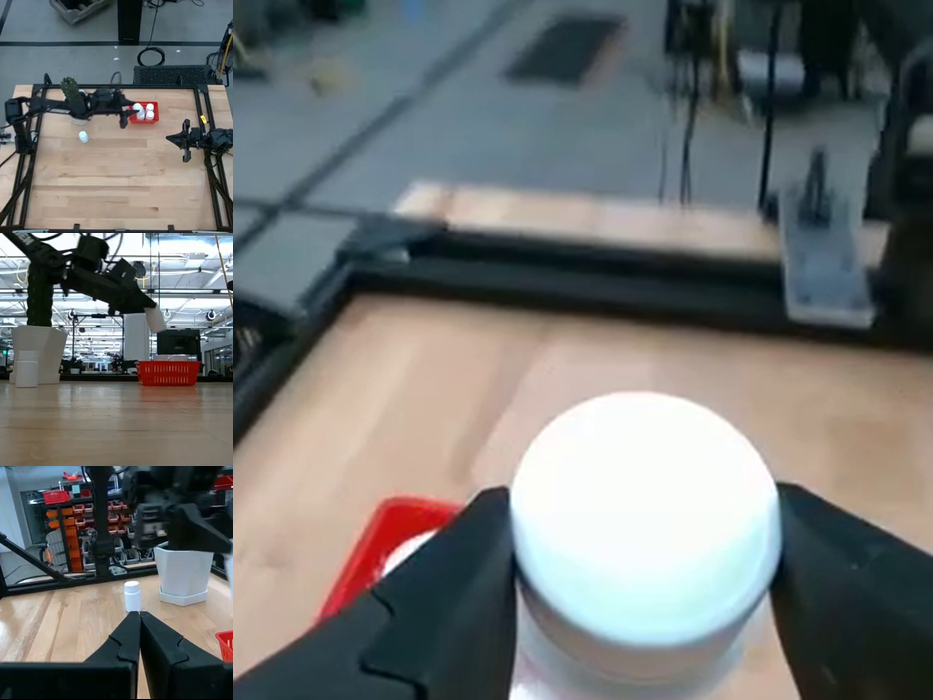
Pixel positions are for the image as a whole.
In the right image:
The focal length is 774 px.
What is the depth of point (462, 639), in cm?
7.1
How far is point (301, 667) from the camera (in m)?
0.060
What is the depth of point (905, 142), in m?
0.276
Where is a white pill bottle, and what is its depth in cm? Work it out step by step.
Location: (646, 538)
Edges: (519, 575), (771, 575)
Size in pixels = 771 - 519 = 252 px
True size ~ 3.0 cm
Distance from the camera = focal length * true size / size in pixels = 774 * 3.0 / 252 = 9.2 cm
